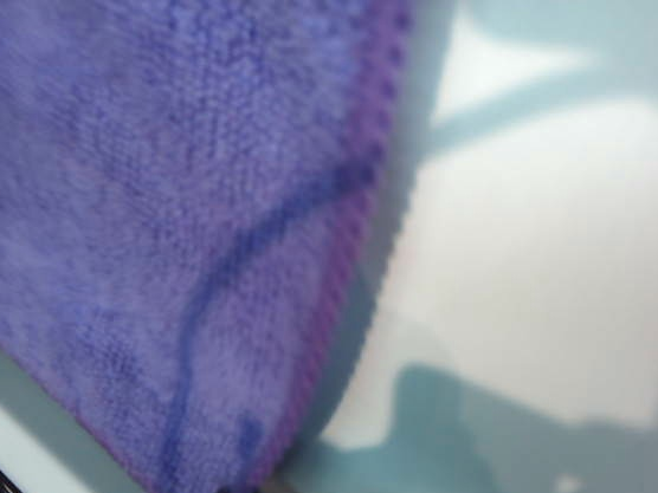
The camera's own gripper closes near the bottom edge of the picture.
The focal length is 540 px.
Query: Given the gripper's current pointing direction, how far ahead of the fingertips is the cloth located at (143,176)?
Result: 0.040 m
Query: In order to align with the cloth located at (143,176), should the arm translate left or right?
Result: Left
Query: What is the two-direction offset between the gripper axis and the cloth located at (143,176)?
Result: Left 0.021 m / up 0.043 m
